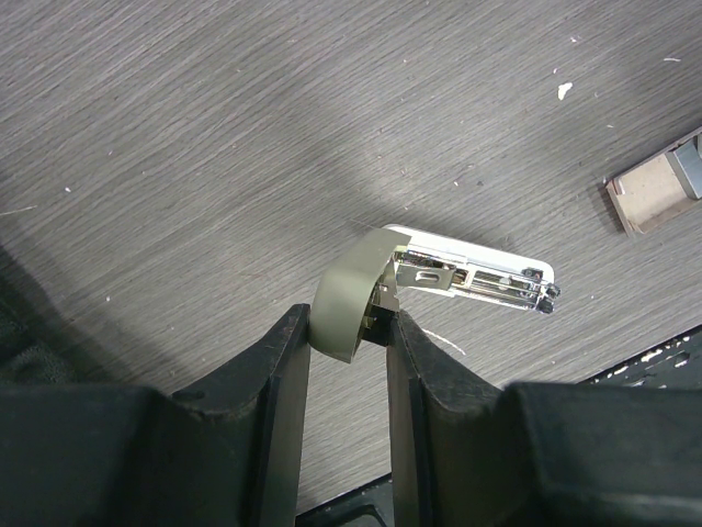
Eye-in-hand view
Q1. What's the camera's distance to pixel (299, 112)? Use centimeters.
A1. Pixel (299, 112) sits about 25.5 cm away.

Q2. What's the camera's distance to pixel (253, 45)? Use centimeters.
A2. Pixel (253, 45) sits about 24.4 cm away.

Q3. What's the camera's distance to pixel (344, 57)? Use centimeters.
A3. Pixel (344, 57) sits about 24.7 cm away.

Q4. What's the camera's distance to pixel (75, 63)? Use centimeters.
A4. Pixel (75, 63) sits about 24.4 cm away.

